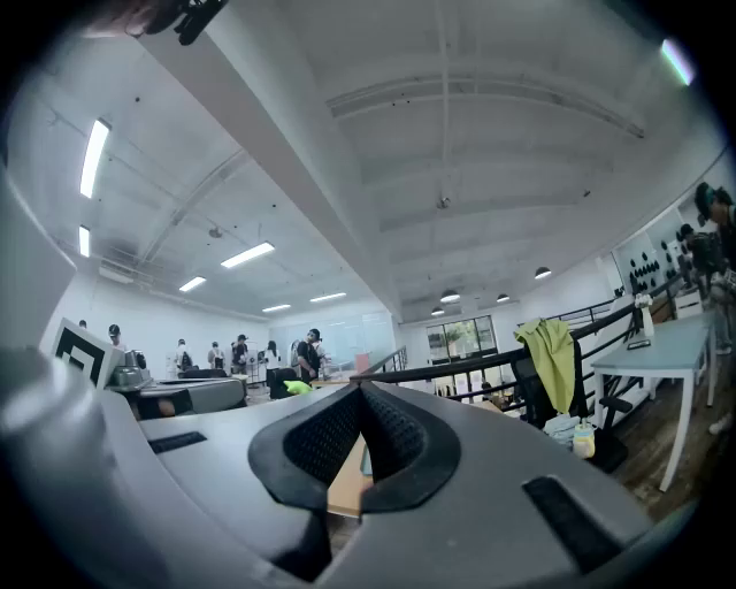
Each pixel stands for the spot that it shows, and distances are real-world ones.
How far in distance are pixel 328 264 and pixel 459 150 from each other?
3.988 m

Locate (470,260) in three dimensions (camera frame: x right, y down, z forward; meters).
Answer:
(3.351, -1.156, 4.966)

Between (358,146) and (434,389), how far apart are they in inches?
315.61

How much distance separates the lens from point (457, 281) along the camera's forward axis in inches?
242.36

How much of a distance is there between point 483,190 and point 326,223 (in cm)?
312.4

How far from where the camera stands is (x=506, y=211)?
3.019 m

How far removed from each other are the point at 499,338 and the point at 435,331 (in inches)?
105.73

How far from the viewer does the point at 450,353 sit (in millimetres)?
6354

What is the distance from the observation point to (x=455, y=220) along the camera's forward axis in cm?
339.0

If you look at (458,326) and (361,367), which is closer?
(361,367)

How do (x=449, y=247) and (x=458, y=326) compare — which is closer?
(x=449, y=247)

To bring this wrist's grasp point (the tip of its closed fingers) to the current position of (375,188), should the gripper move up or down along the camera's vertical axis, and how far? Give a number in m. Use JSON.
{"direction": "up", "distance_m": 1.800}

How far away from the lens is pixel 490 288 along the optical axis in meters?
6.465

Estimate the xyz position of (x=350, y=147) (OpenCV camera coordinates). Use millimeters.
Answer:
(-189, -1906, 1822)

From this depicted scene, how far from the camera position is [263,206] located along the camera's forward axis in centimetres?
254.9

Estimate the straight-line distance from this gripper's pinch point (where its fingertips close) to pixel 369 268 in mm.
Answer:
2146

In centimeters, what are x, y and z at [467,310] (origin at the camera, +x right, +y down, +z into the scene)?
(412.8, 52.4, 642.9)

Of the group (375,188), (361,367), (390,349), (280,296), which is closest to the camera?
(375,188)

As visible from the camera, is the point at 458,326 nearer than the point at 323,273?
No

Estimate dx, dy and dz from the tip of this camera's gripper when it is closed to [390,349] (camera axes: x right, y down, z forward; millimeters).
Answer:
(796, 1569, 5156)

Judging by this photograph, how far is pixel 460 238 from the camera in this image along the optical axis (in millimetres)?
4050

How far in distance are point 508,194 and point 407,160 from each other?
233.7 centimetres

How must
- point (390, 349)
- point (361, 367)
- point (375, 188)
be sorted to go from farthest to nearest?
point (390, 349) > point (361, 367) > point (375, 188)

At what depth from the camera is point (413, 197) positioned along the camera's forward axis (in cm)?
275.8

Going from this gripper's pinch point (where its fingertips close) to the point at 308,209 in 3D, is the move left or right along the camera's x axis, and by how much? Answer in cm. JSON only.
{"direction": "left", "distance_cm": 38.3}

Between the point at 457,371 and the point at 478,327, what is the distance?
21.919 feet

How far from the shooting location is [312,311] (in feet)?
20.540
